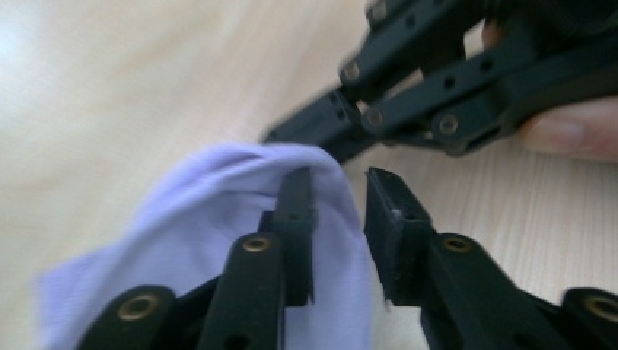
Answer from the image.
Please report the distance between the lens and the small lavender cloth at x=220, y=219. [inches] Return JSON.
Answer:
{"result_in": 3.9}
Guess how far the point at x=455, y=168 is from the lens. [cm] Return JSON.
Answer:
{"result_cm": 15.6}
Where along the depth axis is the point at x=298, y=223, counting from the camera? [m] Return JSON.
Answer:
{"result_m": 0.071}
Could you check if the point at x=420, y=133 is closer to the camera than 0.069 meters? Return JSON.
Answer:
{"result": false}
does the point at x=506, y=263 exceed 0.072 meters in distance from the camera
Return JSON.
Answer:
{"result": true}
